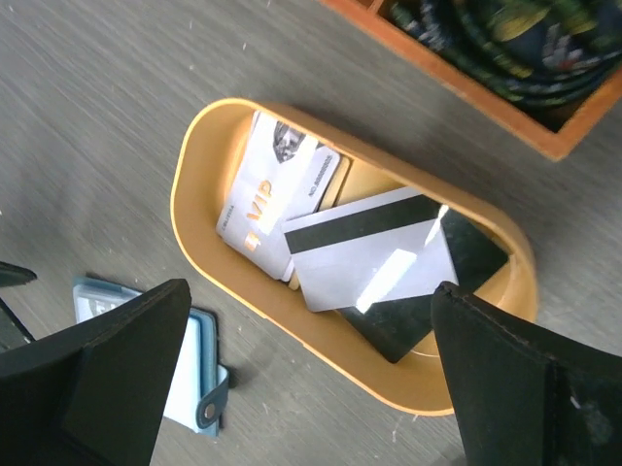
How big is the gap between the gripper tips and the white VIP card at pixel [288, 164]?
About 10.0 cm

